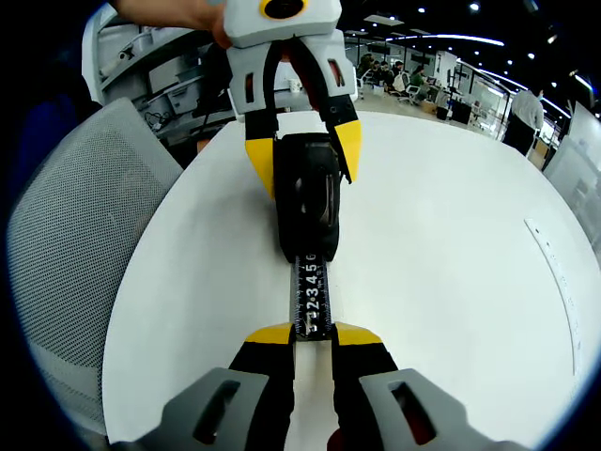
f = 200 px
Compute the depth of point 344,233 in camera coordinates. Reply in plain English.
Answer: The z-distance from the camera to point 344,233 is 0.185 m.
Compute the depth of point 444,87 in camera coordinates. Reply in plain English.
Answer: The z-distance from the camera to point 444,87 is 3.014 m.
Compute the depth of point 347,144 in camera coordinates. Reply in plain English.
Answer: The z-distance from the camera to point 347,144 is 0.139 m.
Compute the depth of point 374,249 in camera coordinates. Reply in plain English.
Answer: The z-distance from the camera to point 374,249 is 0.172 m.
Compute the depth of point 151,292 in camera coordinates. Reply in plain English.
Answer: The z-distance from the camera to point 151,292 is 0.145 m.
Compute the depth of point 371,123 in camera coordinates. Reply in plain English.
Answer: The z-distance from the camera to point 371,123 is 0.398 m.
